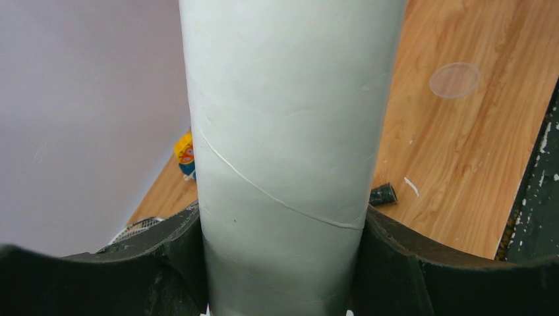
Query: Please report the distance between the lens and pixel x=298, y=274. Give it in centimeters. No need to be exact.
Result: 9 cm
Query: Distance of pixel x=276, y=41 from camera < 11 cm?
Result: Yes
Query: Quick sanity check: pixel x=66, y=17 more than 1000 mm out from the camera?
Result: No
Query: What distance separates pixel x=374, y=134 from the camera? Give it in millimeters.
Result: 77 mm
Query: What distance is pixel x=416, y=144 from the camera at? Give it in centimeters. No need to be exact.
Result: 41 cm
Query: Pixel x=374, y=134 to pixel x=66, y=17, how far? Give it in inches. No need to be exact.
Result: 28 in
